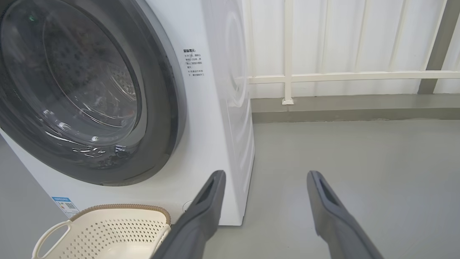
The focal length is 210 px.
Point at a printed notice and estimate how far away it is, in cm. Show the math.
Location: (193, 57)
Opposite edges: (191, 49), (196, 76)
Size in the image = sqrt((196 - 191)**2 + (76 - 49)**2) = 27 px
Actual size ~ 4.5 cm
Depth = focal length * actual size / size in the image = 210 * 4.5 / 27 = 35.0 cm
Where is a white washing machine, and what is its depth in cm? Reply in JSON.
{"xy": [120, 101], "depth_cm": 43.9}
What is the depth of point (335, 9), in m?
1.040
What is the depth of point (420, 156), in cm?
84.8
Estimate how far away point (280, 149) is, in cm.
97.7
